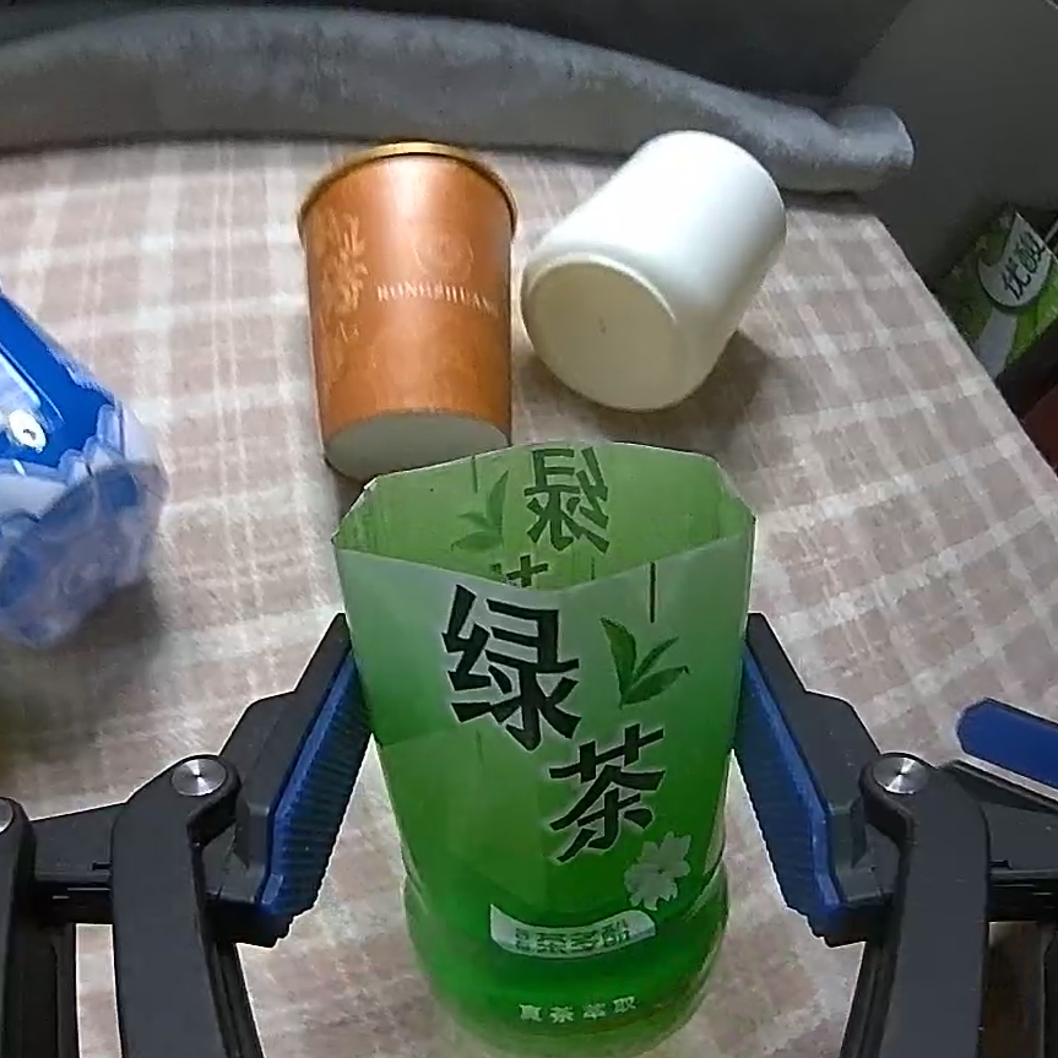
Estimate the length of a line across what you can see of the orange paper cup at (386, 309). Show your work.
Actual size ≈ 5.5 cm
Edge pixels: (311, 318), (508, 297)
Size in pixels = √((508 − 311)² + (318 − 297)²) = 198 px
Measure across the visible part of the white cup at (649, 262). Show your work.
Actual size ≈ 6.4 cm
Edge pixels: (587, 199), (727, 340)
Size in pixels = √((727 − 587)² + (340 − 199)²) = 199 px
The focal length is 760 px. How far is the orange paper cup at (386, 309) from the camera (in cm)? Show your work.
Depth = focal length × actual size ÷ size in pixels = 760 × 5.5 ÷ 198 = 21.1 cm
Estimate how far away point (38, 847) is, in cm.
6.5
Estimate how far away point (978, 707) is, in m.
0.194
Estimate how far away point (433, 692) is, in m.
0.087
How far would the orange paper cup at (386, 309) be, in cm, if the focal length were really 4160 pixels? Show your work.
Depth = focal length × actual size ÷ size in pixels = 4160 × 5.5 ÷ 198 = 115.6 cm
